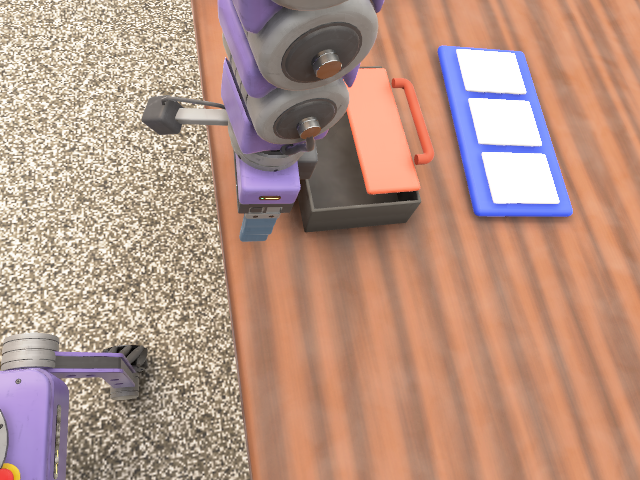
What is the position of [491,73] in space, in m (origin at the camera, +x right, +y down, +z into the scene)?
(0.247, -0.240, 0.751)

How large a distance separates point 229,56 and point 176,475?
1066mm

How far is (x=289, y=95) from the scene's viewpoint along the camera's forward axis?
0.33 m

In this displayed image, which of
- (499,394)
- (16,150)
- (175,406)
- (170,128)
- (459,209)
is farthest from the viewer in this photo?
(16,150)

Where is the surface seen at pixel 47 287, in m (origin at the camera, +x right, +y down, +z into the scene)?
(-0.670, 0.117, 1.283)

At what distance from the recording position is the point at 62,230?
1.35 metres

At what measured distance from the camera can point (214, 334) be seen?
4.294 feet

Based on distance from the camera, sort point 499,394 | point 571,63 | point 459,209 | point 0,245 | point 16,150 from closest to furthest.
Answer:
point 499,394 < point 459,209 < point 571,63 < point 0,245 < point 16,150

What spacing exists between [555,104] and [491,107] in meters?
0.13

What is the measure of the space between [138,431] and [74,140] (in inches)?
31.97

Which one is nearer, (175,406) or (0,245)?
(175,406)

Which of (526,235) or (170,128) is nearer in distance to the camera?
(170,128)

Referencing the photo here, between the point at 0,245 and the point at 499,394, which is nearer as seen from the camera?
the point at 499,394

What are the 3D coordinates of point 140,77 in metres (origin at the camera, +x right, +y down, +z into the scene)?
(-0.546, -0.494, 1.588)

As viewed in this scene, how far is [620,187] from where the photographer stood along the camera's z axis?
732mm

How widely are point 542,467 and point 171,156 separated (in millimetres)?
1247

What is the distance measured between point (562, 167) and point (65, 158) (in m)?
1.26

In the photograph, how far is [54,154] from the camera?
1.43 metres

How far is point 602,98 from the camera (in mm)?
800

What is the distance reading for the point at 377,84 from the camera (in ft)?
2.11

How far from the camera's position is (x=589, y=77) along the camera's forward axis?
0.81 m

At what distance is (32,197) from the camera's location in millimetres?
1371

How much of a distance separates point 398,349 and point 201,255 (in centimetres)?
90.9
